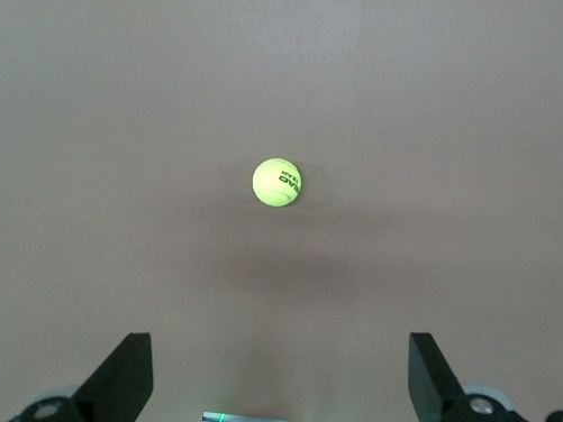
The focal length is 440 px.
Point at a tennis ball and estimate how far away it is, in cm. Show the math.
Location: (277, 176)
Edges: (253, 182), (300, 182)
Span in the image = 300 - 253 = 47 px
True span ≈ 6.3 cm
Depth = focal length · true span / span in the image = 440 · 6.3 / 47 = 59.0 cm
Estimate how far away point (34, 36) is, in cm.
60.7
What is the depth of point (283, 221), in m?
0.64
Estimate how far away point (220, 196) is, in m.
0.64
